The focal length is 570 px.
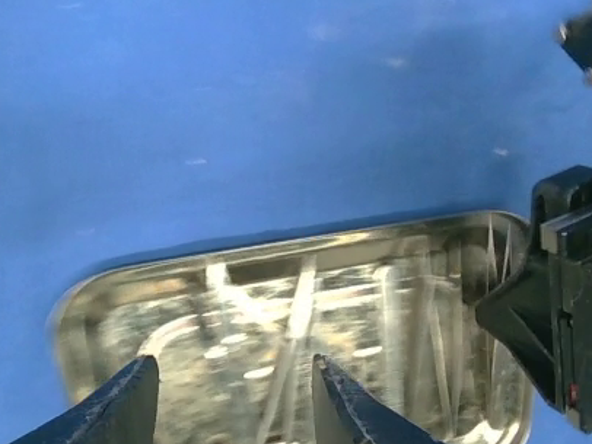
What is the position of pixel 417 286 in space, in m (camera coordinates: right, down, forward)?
(0.063, 0.034, 0.298)

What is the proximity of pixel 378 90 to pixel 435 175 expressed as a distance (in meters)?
0.05

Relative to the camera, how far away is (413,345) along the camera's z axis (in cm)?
30.5

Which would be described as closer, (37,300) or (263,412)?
(37,300)

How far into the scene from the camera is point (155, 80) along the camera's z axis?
0.24 m

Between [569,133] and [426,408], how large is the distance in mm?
164

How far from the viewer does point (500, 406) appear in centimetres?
32.7

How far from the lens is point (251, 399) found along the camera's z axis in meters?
0.29

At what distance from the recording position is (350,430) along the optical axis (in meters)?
0.09

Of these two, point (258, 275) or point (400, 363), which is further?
point (400, 363)

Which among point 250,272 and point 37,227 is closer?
point 37,227

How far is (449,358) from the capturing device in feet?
1.03

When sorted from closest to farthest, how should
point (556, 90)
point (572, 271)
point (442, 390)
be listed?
1. point (572, 271)
2. point (556, 90)
3. point (442, 390)

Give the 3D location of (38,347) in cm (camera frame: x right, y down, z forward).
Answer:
(-12.3, 6.0, 26.0)

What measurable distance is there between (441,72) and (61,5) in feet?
0.55

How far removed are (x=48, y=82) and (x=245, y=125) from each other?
0.08 metres

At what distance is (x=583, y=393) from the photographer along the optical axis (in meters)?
0.20

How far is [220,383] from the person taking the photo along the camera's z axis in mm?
285

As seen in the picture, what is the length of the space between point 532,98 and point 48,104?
0.23 m

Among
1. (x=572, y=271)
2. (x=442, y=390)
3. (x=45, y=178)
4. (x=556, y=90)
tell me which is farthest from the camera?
(x=442, y=390)

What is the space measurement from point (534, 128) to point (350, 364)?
151 mm

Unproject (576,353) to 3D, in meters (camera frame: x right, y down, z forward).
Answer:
(0.097, 0.046, 0.198)

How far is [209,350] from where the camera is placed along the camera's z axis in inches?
11.00
